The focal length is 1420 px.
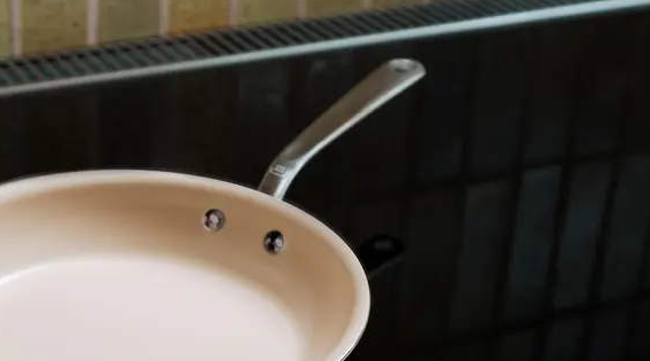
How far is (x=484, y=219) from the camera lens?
2.72 ft

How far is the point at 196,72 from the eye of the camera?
0.98 meters

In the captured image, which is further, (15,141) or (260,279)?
(15,141)

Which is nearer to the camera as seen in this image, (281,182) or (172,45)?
(281,182)

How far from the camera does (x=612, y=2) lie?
45.3 inches

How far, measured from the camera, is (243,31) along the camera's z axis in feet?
3.45

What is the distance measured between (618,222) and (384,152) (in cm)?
15

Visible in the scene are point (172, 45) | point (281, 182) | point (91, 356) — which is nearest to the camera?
point (91, 356)

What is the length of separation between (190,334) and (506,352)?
0.51ft

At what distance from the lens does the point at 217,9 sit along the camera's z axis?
105cm

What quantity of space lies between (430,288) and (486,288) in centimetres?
3

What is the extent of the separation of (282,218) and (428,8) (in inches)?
16.7

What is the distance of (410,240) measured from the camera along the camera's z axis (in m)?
0.80

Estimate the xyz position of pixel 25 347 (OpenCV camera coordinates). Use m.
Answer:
(-0.14, 0.08, 0.68)

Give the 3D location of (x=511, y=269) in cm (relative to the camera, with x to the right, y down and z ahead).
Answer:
(10, 5, 78)

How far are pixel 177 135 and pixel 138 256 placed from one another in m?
0.15

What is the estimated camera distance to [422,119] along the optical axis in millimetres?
944

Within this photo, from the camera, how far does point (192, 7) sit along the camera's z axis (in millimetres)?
1040

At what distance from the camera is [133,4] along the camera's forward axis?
3.33 feet

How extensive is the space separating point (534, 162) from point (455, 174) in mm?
56

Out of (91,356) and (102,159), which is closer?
(91,356)

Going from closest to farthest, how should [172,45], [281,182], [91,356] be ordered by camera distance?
[91,356], [281,182], [172,45]

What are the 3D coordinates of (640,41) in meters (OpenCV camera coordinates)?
(0.24, -0.10, 1.09)
